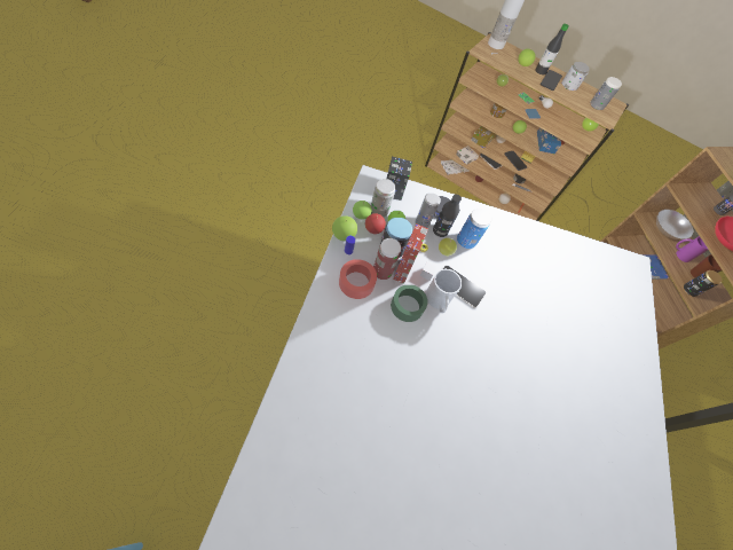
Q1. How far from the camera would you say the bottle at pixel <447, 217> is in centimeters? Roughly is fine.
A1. 130 cm.

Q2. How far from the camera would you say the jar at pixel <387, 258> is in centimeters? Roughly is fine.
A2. 116 cm.

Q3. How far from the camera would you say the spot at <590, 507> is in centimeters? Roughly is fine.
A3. 103 cm.

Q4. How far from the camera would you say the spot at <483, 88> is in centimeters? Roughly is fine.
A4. 221 cm.

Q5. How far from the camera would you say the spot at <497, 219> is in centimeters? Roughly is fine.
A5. 146 cm.

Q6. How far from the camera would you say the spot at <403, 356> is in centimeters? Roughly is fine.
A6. 116 cm.

